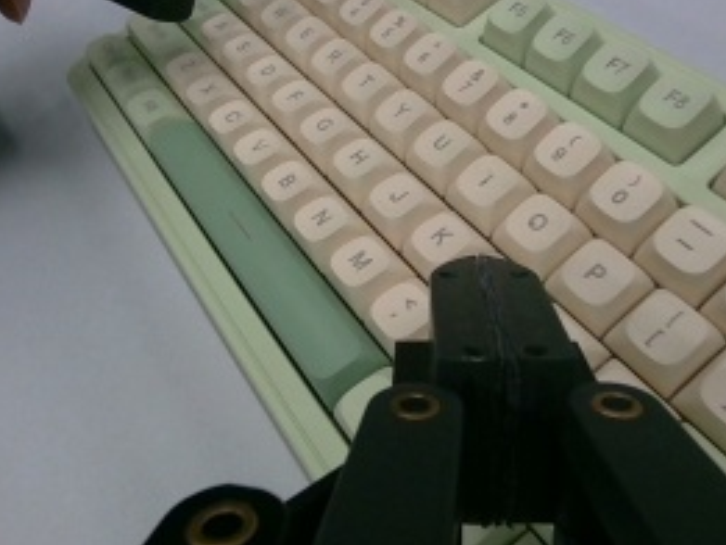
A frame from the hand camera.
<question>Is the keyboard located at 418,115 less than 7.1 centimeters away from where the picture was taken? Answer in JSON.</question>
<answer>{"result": false}</answer>
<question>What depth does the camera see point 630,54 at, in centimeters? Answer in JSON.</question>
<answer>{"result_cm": 14.9}</answer>
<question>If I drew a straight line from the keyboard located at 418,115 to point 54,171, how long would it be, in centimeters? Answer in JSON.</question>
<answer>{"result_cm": 16.4}</answer>
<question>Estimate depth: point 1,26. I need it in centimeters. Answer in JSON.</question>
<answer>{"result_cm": 33.9}</answer>
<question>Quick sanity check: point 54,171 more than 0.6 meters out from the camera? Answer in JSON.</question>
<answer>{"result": false}</answer>
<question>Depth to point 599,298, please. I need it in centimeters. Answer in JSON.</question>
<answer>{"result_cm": 12.7}</answer>
